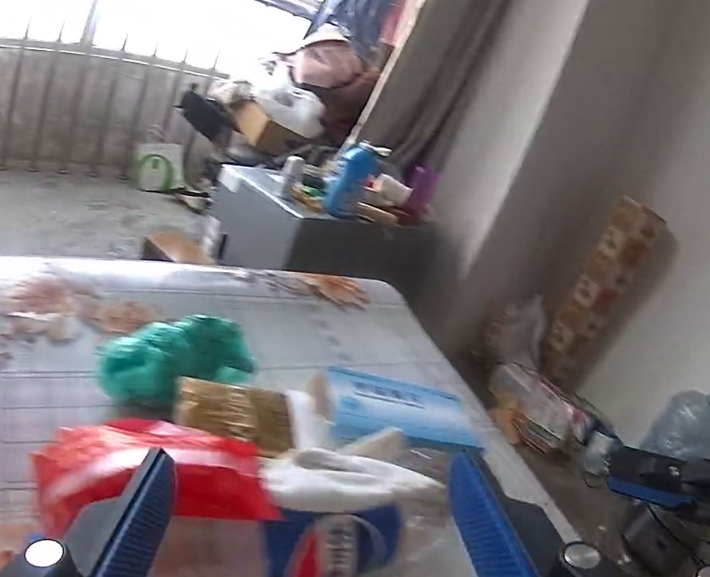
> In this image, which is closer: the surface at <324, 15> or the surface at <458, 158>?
the surface at <458, 158>
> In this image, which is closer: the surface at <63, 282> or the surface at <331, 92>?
the surface at <63, 282>
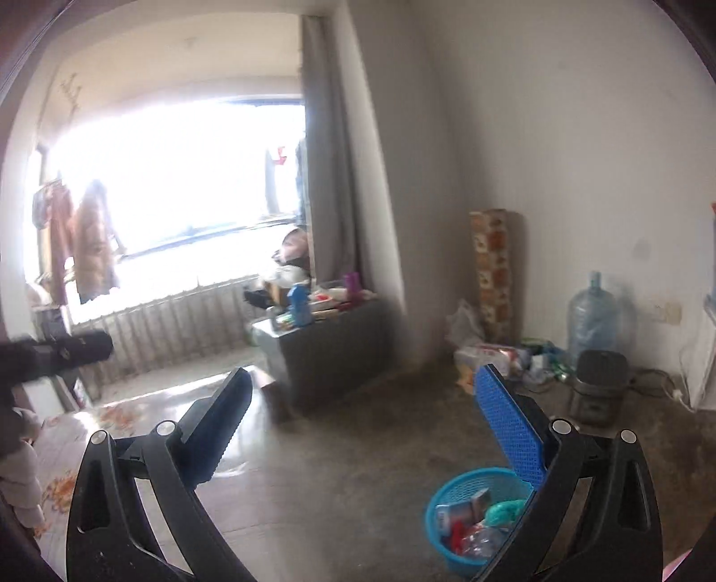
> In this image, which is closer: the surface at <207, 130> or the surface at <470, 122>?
the surface at <470, 122>
